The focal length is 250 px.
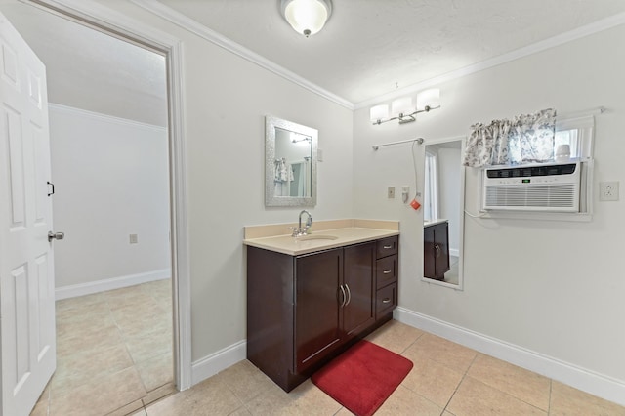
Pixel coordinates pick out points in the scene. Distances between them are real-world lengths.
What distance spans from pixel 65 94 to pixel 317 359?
357 centimetres

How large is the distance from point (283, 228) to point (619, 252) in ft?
7.35

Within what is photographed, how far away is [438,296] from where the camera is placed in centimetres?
224

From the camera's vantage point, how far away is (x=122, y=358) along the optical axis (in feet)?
6.14

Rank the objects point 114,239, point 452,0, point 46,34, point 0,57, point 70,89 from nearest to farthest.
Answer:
1. point 0,57
2. point 452,0
3. point 46,34
4. point 70,89
5. point 114,239

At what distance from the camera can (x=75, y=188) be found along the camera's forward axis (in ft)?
9.88

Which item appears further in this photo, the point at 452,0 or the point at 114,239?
the point at 114,239

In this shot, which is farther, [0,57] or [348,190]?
[348,190]

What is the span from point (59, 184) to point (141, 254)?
4.11 feet

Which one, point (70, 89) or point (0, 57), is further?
point (70, 89)

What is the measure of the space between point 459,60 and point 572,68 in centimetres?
69

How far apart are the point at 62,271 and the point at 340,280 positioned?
338cm

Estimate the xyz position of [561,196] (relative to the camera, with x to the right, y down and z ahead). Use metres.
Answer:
(1.64, -0.07, 1.62)

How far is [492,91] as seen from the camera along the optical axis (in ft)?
6.40

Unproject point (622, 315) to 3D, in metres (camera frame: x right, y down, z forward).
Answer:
(1.89, 0.66, 1.50)

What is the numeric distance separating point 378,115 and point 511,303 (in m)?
1.96

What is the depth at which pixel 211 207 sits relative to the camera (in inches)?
67.7

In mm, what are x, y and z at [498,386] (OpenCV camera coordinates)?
(1224, 1173, 1618)

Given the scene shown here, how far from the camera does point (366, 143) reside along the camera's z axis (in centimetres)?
275

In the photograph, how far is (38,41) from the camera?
68.3 inches

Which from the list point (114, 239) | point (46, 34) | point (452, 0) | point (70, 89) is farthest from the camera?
point (114, 239)

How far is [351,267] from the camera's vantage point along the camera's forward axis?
75.9 inches

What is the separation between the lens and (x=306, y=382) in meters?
1.66
